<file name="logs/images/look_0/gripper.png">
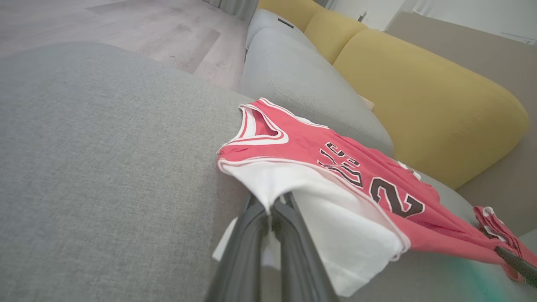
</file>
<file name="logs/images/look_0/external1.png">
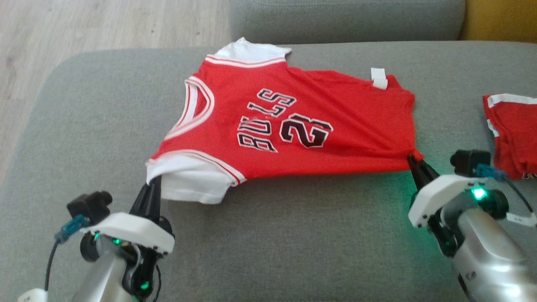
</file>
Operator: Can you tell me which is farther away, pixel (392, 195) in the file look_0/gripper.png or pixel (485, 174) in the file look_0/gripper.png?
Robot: pixel (485, 174) in the file look_0/gripper.png
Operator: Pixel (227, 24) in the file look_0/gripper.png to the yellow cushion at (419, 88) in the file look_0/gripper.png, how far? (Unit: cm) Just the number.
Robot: 240.9
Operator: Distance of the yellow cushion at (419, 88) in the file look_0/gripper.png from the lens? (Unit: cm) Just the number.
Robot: 80.4
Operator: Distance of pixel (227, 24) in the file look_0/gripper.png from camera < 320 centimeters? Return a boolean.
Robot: True
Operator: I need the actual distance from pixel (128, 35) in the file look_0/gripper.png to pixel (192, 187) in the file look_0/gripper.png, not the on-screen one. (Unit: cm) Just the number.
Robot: 141.8
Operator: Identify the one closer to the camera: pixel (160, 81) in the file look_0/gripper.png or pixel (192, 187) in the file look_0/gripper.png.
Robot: pixel (192, 187) in the file look_0/gripper.png
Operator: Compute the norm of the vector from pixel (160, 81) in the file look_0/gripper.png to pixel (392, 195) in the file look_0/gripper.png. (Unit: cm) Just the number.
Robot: 36.5
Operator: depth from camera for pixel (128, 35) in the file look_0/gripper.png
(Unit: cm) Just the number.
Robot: 114.2
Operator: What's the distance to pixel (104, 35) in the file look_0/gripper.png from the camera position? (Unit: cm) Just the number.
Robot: 101.7
